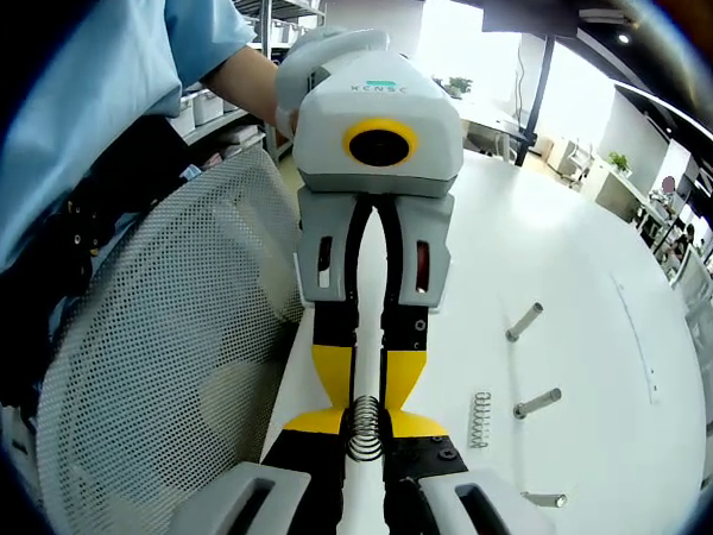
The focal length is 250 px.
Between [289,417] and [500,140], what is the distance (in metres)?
3.129

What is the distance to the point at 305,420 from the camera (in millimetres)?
85

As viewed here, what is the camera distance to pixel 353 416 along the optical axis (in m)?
0.105

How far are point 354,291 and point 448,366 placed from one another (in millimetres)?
150

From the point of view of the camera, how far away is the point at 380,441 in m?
0.087

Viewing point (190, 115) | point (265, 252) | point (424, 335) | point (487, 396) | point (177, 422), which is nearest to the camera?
point (424, 335)

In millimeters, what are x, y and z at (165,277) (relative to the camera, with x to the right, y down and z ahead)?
(-161, 5, 169)

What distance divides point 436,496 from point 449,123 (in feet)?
0.368

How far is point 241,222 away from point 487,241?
0.343m

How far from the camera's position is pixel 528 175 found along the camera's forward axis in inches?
24.43

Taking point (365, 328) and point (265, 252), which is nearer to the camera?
point (365, 328)

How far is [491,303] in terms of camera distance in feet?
0.896

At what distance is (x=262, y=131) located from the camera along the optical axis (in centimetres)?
201.7

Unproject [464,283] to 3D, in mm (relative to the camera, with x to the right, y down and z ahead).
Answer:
(133, 18, 293)

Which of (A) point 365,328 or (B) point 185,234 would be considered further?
(A) point 365,328

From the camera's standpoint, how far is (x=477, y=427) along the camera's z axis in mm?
175

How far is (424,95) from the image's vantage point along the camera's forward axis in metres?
0.068

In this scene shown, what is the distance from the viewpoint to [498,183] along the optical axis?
0.523 meters

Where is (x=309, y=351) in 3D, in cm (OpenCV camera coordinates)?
(-4.4, 7.8, 22.5)

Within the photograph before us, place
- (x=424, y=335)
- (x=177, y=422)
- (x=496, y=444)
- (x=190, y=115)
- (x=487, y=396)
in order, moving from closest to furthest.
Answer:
(x=424, y=335) < (x=177, y=422) < (x=496, y=444) < (x=487, y=396) < (x=190, y=115)

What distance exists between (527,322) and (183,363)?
1.091ft

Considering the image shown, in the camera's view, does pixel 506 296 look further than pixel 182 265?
Yes

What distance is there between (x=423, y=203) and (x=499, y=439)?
0.215m
